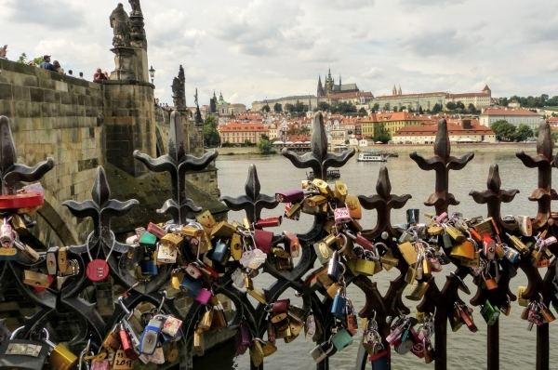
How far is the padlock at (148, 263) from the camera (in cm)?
229.9
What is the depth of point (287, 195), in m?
2.303
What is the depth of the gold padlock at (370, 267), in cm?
240.8
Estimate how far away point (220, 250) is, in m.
2.303
